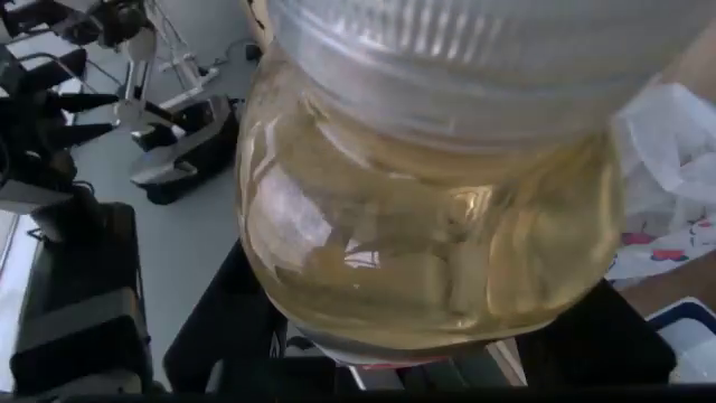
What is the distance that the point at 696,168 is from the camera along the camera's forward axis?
16.60 inches

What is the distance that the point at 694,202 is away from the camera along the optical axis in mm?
418

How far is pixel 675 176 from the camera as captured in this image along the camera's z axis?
1.434ft

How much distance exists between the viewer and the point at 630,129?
45.0cm

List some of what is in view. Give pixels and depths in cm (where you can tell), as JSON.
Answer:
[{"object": "bottle", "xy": [436, 224]}, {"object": "bag", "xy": [671, 168], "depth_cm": 44.0}]

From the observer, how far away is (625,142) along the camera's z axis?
452 millimetres

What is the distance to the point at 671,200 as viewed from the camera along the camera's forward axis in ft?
1.447

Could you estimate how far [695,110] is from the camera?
413 mm

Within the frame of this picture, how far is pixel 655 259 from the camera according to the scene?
34.9cm

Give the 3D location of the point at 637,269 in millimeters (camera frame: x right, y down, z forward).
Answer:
(277, 69, 356)
